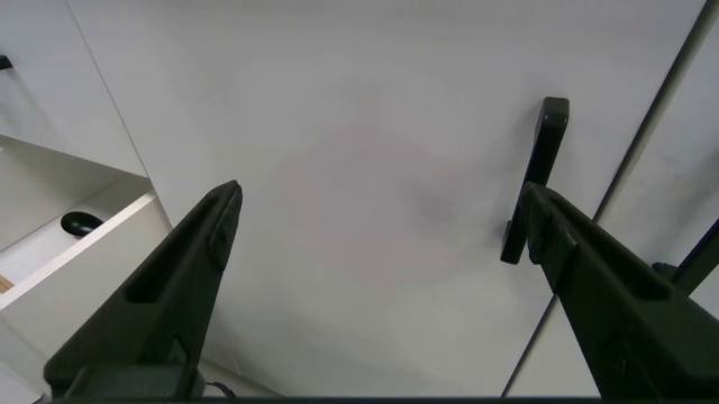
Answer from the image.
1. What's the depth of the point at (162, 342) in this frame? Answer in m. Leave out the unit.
0.070
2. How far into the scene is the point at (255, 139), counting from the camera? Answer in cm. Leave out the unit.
28.7
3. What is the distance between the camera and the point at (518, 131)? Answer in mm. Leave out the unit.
192
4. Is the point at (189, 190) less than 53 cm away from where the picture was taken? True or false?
True
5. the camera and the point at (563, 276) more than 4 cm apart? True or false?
True
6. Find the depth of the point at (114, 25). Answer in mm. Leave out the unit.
275
